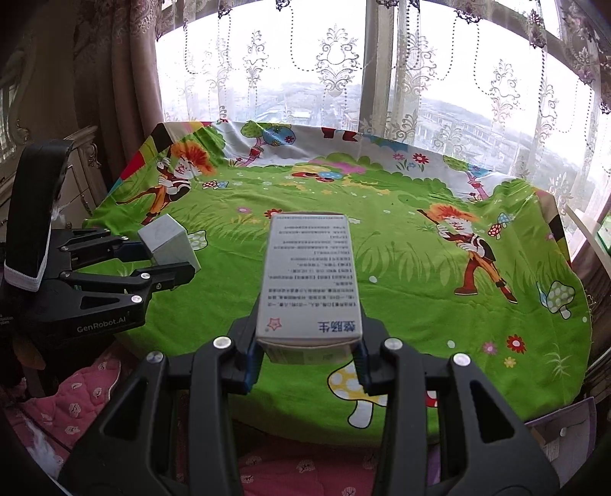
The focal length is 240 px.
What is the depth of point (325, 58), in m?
0.504
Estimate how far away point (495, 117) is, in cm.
43.2
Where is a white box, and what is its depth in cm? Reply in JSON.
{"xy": [308, 319], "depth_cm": 8.1}
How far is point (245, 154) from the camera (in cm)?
59.6
